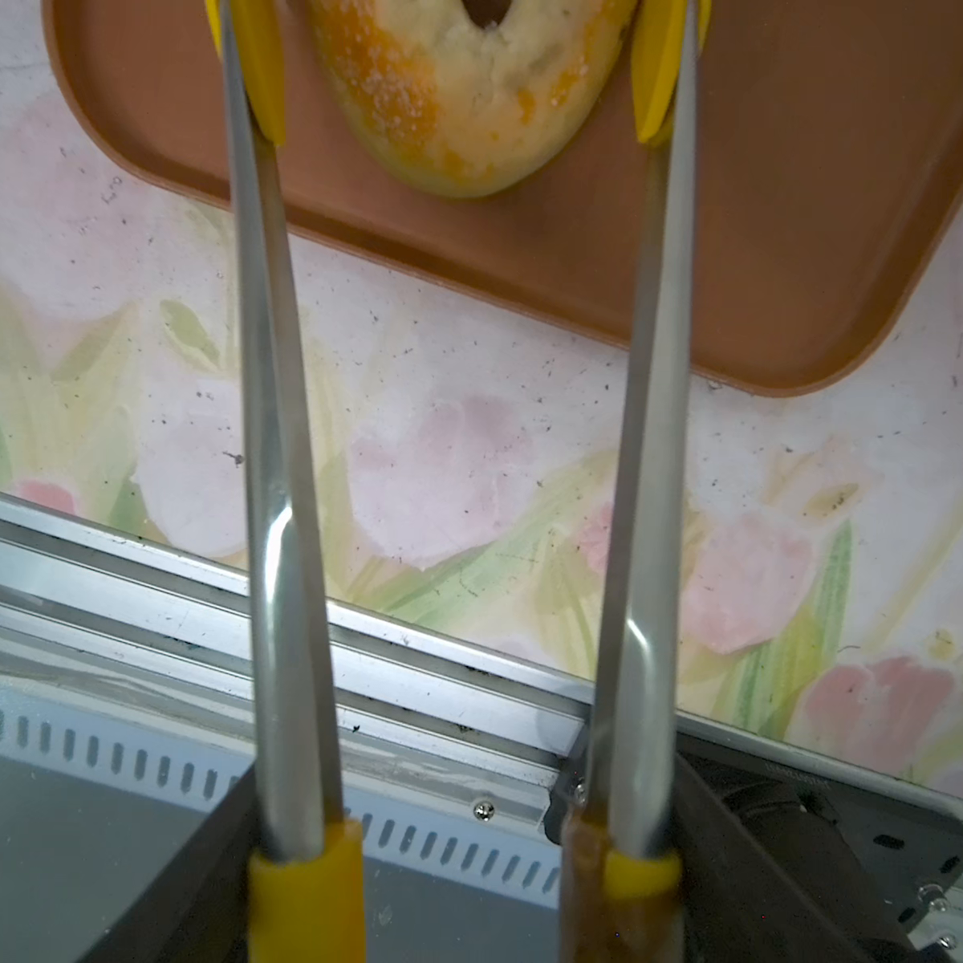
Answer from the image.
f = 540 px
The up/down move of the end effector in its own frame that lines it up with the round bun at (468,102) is 10 cm up.
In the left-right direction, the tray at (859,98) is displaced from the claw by 12 cm right.
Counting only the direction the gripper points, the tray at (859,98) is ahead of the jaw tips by 13 cm.
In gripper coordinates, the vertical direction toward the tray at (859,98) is up.
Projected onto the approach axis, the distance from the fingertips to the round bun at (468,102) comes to 9 cm.
